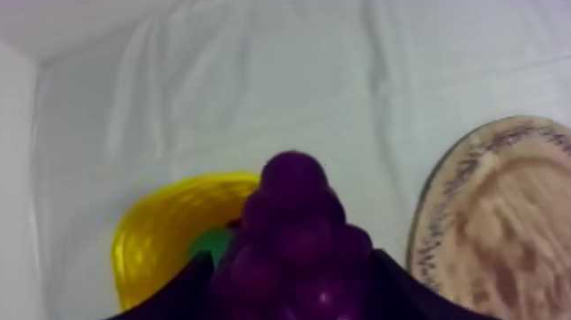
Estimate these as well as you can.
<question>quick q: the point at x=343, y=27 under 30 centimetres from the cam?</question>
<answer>Nope.</answer>
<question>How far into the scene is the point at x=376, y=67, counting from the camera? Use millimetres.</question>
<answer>403 millimetres.</answer>
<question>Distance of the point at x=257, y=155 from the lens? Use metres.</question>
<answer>0.400 metres.</answer>
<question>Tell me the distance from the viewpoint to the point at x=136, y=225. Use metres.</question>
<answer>0.305 metres.</answer>
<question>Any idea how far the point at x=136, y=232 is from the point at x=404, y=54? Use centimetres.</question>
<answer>36.7 centimetres.</answer>
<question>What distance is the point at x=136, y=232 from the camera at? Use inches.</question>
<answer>12.0 inches.</answer>
